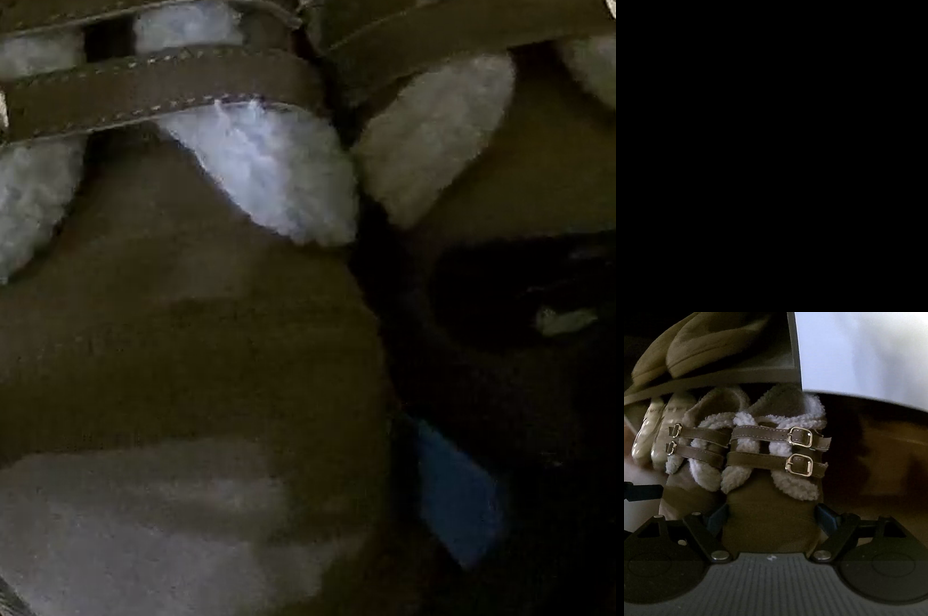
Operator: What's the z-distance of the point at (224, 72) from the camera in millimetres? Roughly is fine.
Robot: 157 mm.
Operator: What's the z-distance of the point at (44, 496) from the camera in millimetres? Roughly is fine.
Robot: 135 mm.
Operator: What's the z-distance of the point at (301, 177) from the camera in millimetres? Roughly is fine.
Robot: 157 mm.
